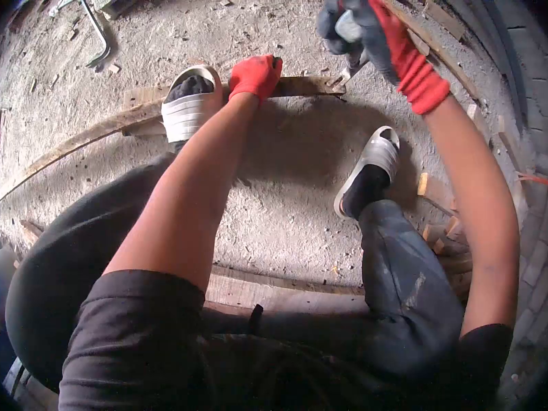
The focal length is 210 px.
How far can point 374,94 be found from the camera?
49.1cm

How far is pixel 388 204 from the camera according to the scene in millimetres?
384

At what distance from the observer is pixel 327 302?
56.5 centimetres

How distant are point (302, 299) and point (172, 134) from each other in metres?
0.54

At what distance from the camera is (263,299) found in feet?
1.79

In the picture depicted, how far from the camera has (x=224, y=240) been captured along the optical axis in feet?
1.85

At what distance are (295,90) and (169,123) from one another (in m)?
0.27

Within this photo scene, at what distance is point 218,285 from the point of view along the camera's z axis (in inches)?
20.48

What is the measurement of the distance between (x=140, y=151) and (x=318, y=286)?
0.64 m

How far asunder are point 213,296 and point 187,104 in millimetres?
484

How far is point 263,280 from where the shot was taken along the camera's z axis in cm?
54.9

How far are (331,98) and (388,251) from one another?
406 mm

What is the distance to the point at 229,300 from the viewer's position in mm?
538

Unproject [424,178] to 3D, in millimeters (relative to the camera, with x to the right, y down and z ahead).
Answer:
(502, -90, 566)

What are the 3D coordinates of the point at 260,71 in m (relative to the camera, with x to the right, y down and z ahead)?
(-0.025, -0.256, 0.342)

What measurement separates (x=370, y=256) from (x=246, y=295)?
1.173 feet

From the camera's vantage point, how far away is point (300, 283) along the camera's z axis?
585 mm

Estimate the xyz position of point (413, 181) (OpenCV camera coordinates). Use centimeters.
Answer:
(46.5, -8.1, 58.4)
